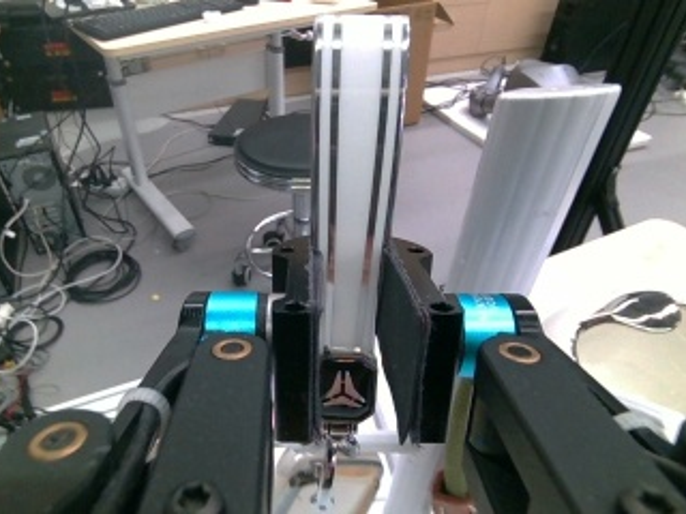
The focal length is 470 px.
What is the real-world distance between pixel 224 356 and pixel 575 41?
3.163 meters

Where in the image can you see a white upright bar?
(359, 140)

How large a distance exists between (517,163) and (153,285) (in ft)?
4.448

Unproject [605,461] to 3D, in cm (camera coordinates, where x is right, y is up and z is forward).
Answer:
(2.9, -2.2, 5.3)

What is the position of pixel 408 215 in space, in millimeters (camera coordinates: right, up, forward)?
(226, 148, 1675)

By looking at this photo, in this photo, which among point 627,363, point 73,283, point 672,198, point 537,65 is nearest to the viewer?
point 627,363

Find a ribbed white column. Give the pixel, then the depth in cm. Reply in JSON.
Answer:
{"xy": [537, 180], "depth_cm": 9.4}

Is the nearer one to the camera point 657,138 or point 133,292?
point 133,292

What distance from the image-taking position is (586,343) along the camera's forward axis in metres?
0.245

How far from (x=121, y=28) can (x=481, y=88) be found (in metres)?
1.814

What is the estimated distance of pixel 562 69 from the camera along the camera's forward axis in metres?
2.201

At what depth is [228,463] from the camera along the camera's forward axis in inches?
1.95

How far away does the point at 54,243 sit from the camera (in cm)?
136.6

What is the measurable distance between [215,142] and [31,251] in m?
0.928

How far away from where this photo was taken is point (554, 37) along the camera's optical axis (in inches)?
109.58

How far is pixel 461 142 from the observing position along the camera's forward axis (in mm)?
2149

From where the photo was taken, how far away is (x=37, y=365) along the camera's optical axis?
3.534 feet

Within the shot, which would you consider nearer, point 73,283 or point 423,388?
point 423,388

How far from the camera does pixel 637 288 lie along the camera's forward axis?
1.566ft
